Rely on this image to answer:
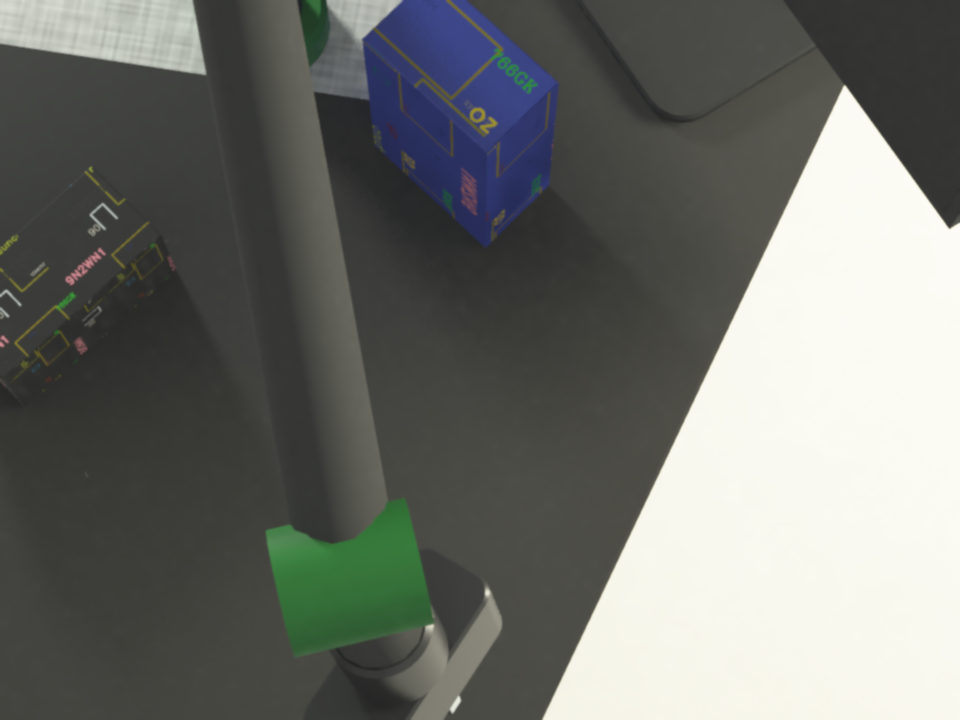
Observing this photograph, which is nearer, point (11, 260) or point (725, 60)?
point (11, 260)

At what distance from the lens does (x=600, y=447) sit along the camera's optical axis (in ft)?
4.651

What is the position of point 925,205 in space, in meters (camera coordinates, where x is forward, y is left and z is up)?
(2.407, -0.464, 0.161)

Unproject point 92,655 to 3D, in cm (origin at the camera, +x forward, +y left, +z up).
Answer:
(138.5, 23.2, -17.7)

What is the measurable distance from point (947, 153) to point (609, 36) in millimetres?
272

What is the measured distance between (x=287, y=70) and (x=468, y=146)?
331 mm

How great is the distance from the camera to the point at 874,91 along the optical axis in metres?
1.339

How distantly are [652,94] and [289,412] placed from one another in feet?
1.817

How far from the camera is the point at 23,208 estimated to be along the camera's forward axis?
1455 millimetres

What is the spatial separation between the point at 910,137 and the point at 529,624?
365 millimetres

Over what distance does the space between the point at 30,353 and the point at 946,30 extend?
0.556 meters

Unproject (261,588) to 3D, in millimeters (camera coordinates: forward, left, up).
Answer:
(1395, 132, -138)

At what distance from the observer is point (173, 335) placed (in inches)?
56.49

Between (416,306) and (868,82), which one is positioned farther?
(416,306)

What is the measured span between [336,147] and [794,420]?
993mm

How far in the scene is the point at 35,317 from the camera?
136.3 cm

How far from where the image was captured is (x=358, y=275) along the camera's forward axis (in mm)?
1445

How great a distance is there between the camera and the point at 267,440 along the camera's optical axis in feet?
4.653

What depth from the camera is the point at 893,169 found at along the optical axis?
2417mm

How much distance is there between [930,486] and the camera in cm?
233.2

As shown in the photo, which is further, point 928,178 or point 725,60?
point 725,60
